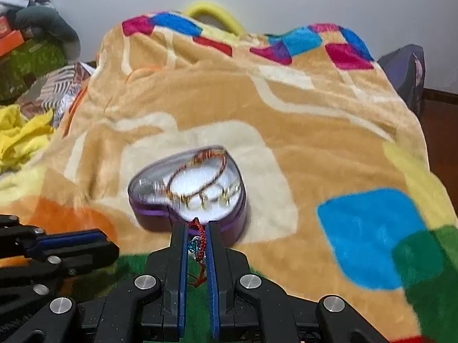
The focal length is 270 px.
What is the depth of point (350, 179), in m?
0.223
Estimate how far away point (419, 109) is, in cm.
97.7
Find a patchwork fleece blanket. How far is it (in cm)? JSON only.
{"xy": [351, 212], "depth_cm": 19.9}
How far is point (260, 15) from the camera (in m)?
1.249
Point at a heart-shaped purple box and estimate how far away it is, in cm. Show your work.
Pixel: (225, 202)
Edge pixels: (133, 211), (245, 191)
Apparent size = sqrt((245 - 133)^2 + (211 - 191)^2) = 114 px
Physical size ≈ 9.2 cm
Distance from the camera = focal length * physical size / apparent size = 270 * 9.2 / 114 = 21.8 cm
